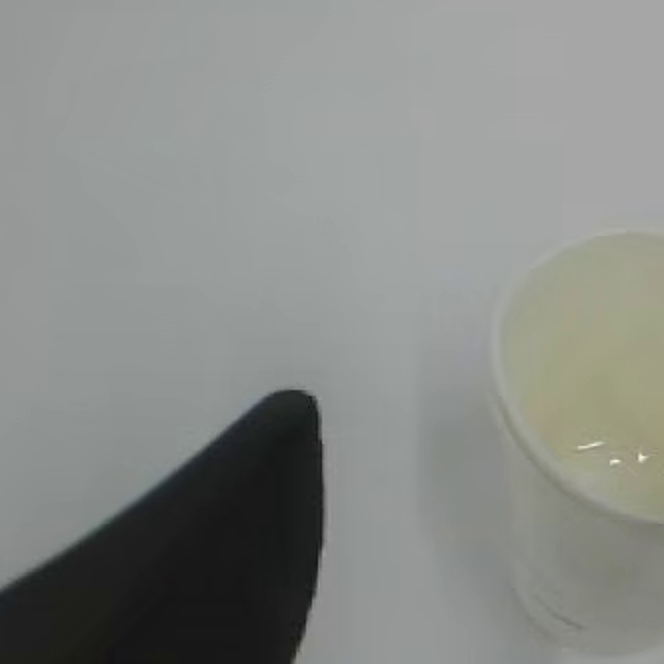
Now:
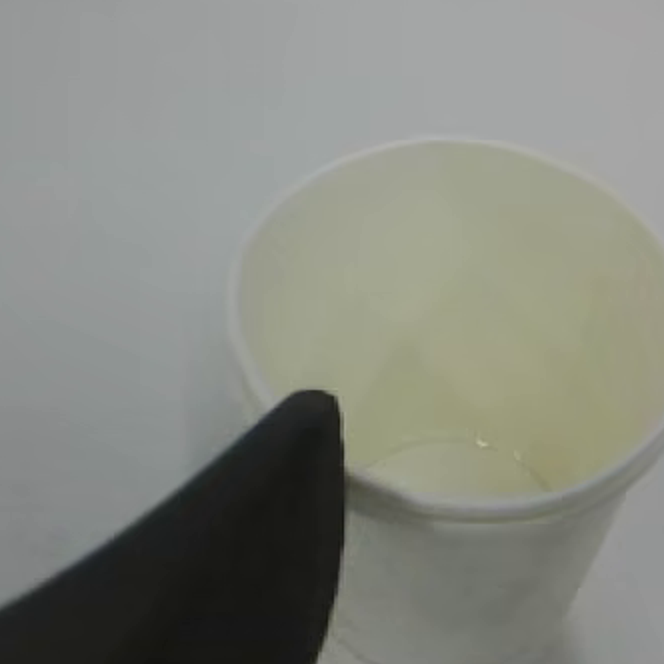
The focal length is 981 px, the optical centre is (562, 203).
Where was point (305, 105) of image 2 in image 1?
[515, 142]
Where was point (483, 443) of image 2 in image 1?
[648, 455]
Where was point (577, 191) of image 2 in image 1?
out of view
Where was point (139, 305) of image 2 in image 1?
[387, 306]
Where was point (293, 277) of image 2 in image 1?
[534, 327]
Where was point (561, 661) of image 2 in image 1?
out of view
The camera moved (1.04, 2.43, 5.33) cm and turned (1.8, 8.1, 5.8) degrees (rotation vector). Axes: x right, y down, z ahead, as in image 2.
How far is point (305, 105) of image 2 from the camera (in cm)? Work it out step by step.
In image 1: (515, 142)
Lens distortion: small
With the camera's turn undone = (515, 142) rotated by (-1.8, -8.1, -5.8) degrees = (370, 184)
Disparity in y = 184 - 105 = 79 px
Pixels from centre = 184 - 203 = -19 px
Depth = (focal length · move down - pixels from centre · move ahead) / disparity = (981 · 2.43 - (-19) · 5.33) / 79 = (2383.83 - (-101.27)) / 79 = 2485.1 / 79 = 31.5 cm
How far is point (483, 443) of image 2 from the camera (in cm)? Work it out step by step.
In image 1: (648, 455)
Lens distortion: small
With the camera's turn undone = (648, 455) rotated by (-1.8, -8.1, -5.8) degrees = (536, 484)
Disparity in x = 536 - 483 = 53 px
Pixels from centre = 536 - 562 = -26 px
Depth = (focal length · move right - pixels from centre · move ahead) / disparity = (981 · 1.04 - (-26) · 5.33) / 53 = (1020.24 - (-138.58)) / 53 = 1158.82 / 53 = 21.9 cm
